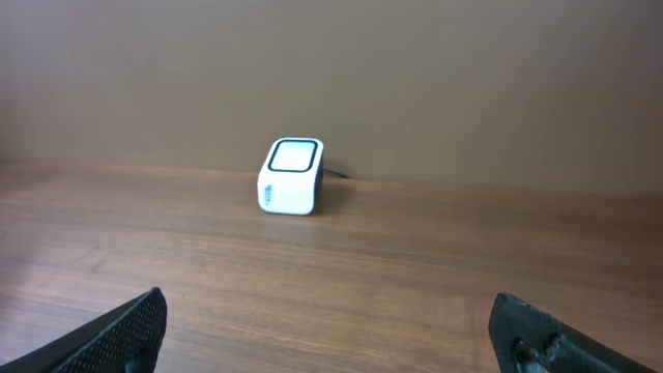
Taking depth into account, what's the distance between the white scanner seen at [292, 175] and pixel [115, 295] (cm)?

roughly 27.1 centimetres

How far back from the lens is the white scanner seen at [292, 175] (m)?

roughly 0.514 metres

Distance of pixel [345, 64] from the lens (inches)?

roughly 22.2 inches

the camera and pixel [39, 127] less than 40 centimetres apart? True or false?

false

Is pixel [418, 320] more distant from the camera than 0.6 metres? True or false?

false

